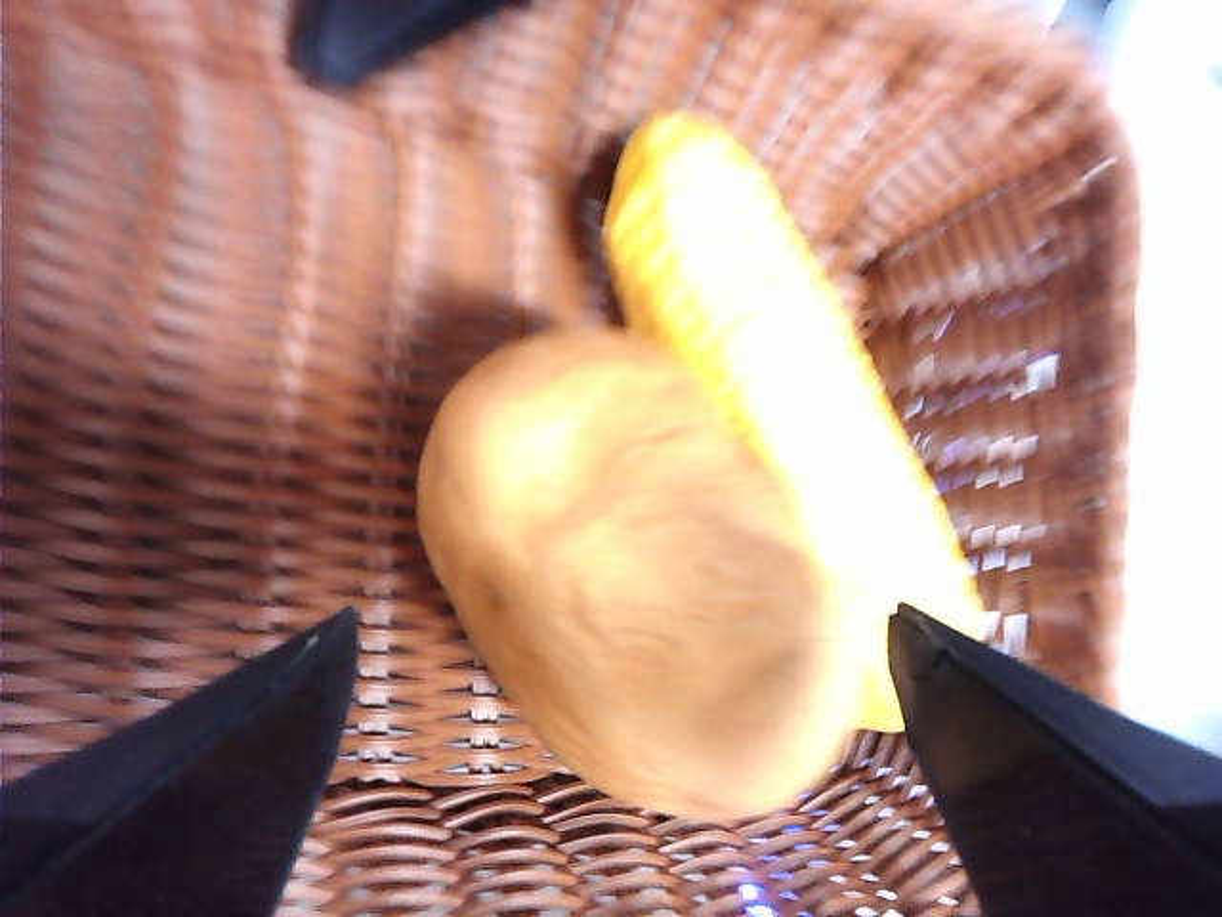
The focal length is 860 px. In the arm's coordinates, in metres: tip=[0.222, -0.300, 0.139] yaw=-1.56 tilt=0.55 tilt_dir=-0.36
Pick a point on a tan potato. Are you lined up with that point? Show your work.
Tan potato: at (617, 554)
Spot straight below the gripper: (601, 629)
Offset right in the picture ≈ 0.003 m
Offset up in the picture ≈ 0.013 m
Picture right, in the arm's axes = (cos(yaw), sin(yaw)) = (cos(-1.56), sin(-1.56)) = (0.011, -1.000)
Picture up, in the arm's axes = (-sin(yaw), cos(yaw)) = (1.000, 0.011)
Move = offset right × picture right + offset up × picture up = 0.003 × (0.011, -1.000) + 0.013 × (1.000, 0.011) = (0.013, -0.003) m
Target = tip + move = (0.222, -0.300) + (0.013, -0.003) = (0.235, -0.303) m
Length of the move = √(0.013² + (-0.003)²) = 0.013 m
Lined up (within 0.02 m)? 0.013 < 0.02, so yes
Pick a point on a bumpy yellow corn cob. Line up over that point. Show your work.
Bumpy yellow corn cob: at (715, 268)
Spot straight below the gripper: (601, 629)
Offset right in the picture ≈ 0.032 m
Offset up in the picture ≈ 0.078 m
Picture right, in the arm's axes = (cos(yaw), sin(yaw)) = (cos(-1.56), sin(-1.56)) = (0.011, -1.000)
Picture up, in the arm's axes = (-sin(yaw), cos(yaw)) = (1.000, 0.011)
Move = offset right × picture right + offset up × picture up = 0.032 × (0.011, -1.000) + 0.078 × (1.000, 0.011) = (0.078, -0.031) m
Target = tip + move = (0.222, -0.300) + (0.078, -0.031) = (0.300, -0.331) m
Length of the move = √(0.078² + (-0.031)²) = 0.084 m
Lined up to begin with (within 0.02 m)? 0.084 ≥ 0.02, so no
